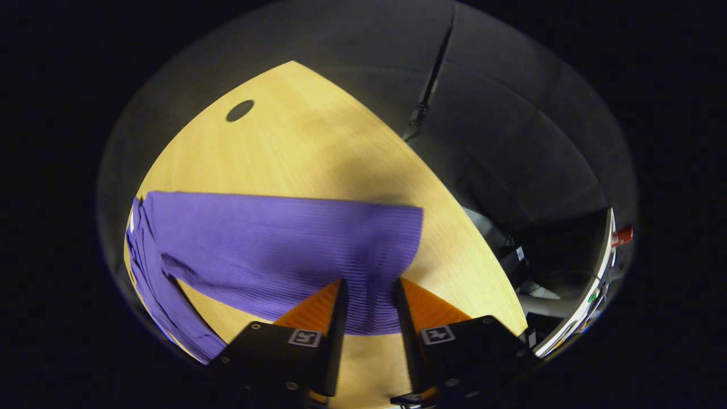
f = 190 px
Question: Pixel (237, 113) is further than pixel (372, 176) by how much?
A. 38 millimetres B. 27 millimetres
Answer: B

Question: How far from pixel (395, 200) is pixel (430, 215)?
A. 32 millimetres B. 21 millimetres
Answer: A

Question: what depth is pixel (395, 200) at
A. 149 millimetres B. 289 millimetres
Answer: A

